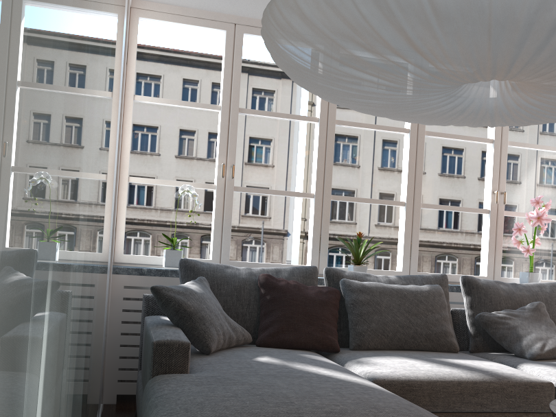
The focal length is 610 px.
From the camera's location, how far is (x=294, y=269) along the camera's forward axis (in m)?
3.57

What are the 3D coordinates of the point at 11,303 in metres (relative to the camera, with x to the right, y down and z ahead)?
(-0.19, 0.07, 0.44)

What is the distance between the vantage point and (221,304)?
10.8 ft

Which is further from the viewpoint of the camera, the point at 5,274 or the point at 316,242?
the point at 316,242

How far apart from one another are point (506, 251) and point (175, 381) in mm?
51750

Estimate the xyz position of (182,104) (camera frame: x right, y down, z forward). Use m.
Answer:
(-0.63, -0.68, 4.06)

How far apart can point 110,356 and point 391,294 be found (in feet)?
5.52

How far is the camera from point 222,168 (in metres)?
4.03

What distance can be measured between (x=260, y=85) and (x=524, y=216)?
184ft

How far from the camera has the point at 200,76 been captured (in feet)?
197

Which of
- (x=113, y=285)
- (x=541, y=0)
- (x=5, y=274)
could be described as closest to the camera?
(x=5, y=274)

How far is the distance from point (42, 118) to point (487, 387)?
2672mm

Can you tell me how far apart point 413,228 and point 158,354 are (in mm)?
2520

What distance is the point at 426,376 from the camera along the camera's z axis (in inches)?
108

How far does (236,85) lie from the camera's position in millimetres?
4140

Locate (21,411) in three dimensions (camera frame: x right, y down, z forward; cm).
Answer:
(-22, 17, 51)

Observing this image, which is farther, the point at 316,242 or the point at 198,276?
the point at 316,242

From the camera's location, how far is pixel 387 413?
1892mm

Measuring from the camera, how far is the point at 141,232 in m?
59.6

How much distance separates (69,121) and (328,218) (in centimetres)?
353

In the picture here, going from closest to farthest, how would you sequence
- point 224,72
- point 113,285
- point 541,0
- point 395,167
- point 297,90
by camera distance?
point 541,0
point 113,285
point 224,72
point 395,167
point 297,90

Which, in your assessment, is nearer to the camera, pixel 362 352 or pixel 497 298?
pixel 362 352

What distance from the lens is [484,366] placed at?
3008mm
